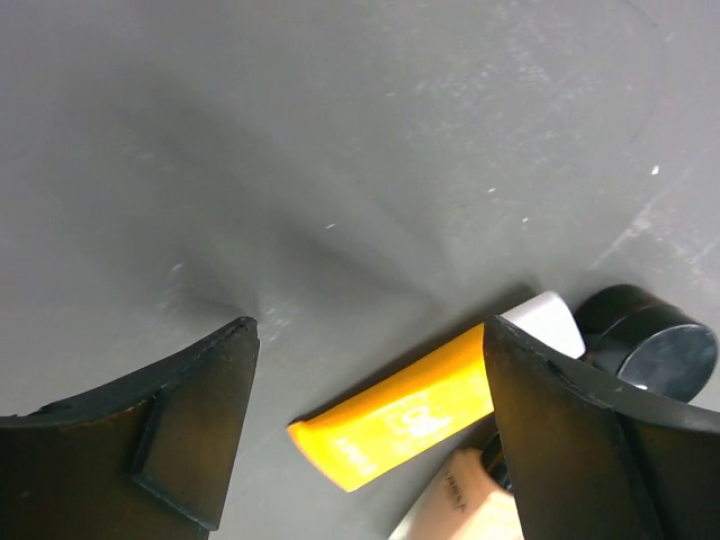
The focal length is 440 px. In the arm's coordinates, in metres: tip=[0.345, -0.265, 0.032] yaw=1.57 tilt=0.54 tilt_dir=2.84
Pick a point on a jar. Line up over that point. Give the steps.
Jar: at (650, 343)
Spot straight below the gripper: (362, 309)
Gap right in the picture ≈ 0.101 m
Gap up in the picture ≈ -0.010 m
Picture right, in the arm's axes = (cos(yaw), sin(yaw)) = (cos(1.57), sin(1.57)) = (0.001, 1.000)
Picture up, in the arm's axes = (-sin(yaw), cos(yaw)) = (-1.000, 0.001)
Move = gap right × picture right + gap up × picture up = 0.101 × (0.001, 1.000) + (-0.010) × (-1.000, 0.001) = (0.010, 0.101) m
New position = tip + move = (0.345, -0.265) + (0.010, 0.101) = (0.355, -0.164) m
Length of the move = √(0.010² + 0.101²) = 0.101 m
Lined up before the move (within 0.02 m)? 0.101 ≥ 0.02, so no
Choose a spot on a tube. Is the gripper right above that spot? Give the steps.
Tube: at (411, 415)
Spot straight below the gripper: (362, 309)
Gap right in the picture ≈ 0.016 m
Gap up in the picture ≈ -0.040 m
Picture right, in the arm's axes = (cos(yaw), sin(yaw)) = (cos(1.57), sin(1.57)) = (0.001, 1.000)
Picture up, in the arm's axes = (-sin(yaw), cos(yaw)) = (-1.000, 0.001)
Move = gap right × picture right + gap up × picture up = 0.016 × (0.001, 1.000) + (-0.040) × (-1.000, 0.001) = (0.040, 0.016) m
New position = tip + move = (0.345, -0.265) + (0.040, 0.016) = (0.385, -0.249) m
Length of the move = √(0.040² + 0.016²) = 0.043 m
Lined up (within 0.02 m)? 0.043 ≥ 0.02, so no
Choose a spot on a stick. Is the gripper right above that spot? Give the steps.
Stick: at (461, 504)
Spot straight below the gripper: (362, 309)
Gap right in the picture ≈ 0.039 m
Gap up in the picture ≈ -0.087 m
Picture right, in the arm's axes = (cos(yaw), sin(yaw)) = (cos(1.57), sin(1.57)) = (0.001, 1.000)
Picture up, in the arm's axes = (-sin(yaw), cos(yaw)) = (-1.000, 0.001)
Move = gap right × picture right + gap up × picture up = 0.039 × (0.001, 1.000) + (-0.087) × (-1.000, 0.001) = (0.087, 0.039) m
New position = tip + move = (0.345, -0.265) + (0.087, 0.039) = (0.432, -0.226) m
Length of the move = √(0.087² + 0.039²) = 0.095 m
Lined up (within 0.02 m)? 0.095 ≥ 0.02, so no
